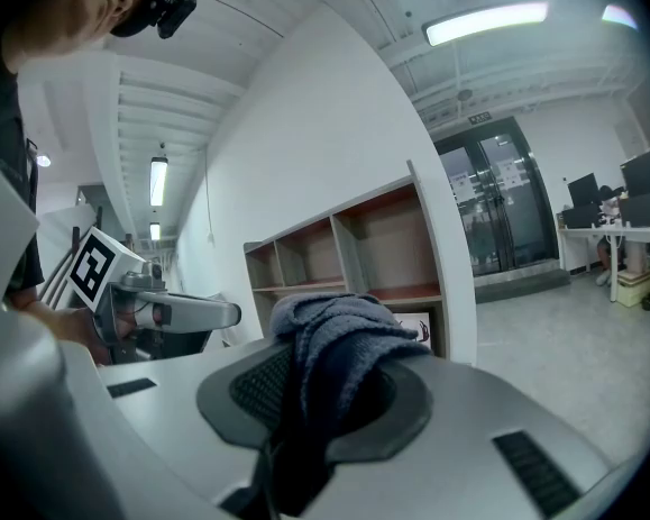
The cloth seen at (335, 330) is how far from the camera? about 7.9cm
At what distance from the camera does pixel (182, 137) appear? about 138.3cm
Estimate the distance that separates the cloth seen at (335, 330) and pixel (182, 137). about 263.7cm
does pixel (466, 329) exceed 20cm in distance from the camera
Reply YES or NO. YES
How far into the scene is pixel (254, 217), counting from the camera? about 103.2cm
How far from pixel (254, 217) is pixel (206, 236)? about 118.8cm
